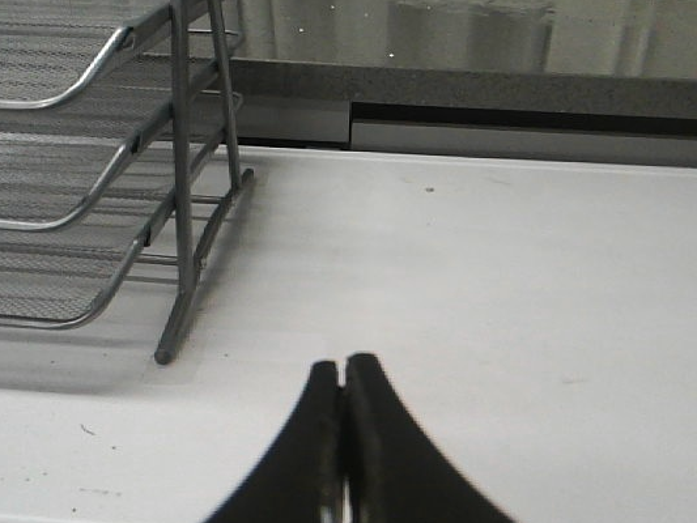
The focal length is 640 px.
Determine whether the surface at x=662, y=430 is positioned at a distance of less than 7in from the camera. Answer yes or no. no
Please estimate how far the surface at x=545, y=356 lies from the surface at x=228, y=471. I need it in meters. 0.205
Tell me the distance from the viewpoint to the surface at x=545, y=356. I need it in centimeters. 40.6
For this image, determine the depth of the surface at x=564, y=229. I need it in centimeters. 55.0
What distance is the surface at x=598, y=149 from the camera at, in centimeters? 67.0
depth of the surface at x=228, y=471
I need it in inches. 12.7
